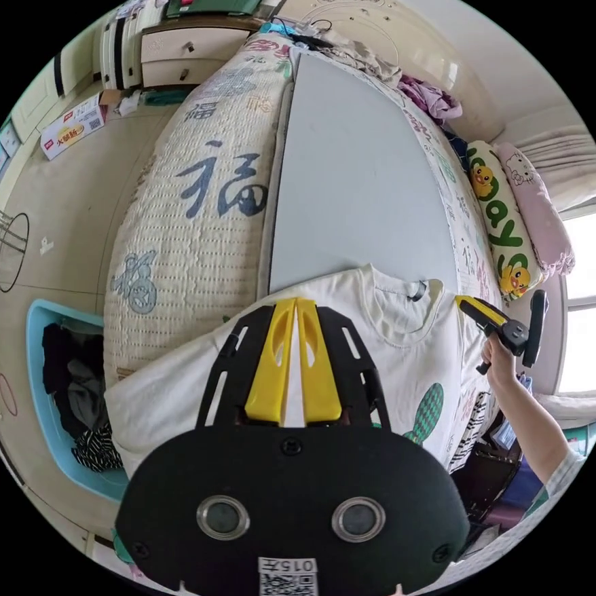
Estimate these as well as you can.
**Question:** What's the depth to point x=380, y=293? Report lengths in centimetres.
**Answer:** 21.9 centimetres

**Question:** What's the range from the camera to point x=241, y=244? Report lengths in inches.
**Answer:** 7.0 inches

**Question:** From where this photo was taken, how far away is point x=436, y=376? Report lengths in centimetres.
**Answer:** 26.7 centimetres

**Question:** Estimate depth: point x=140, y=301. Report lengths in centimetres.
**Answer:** 14.2 centimetres

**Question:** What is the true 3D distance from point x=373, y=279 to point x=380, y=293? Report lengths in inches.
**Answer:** 0.8 inches

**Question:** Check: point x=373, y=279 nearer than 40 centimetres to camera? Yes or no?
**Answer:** yes

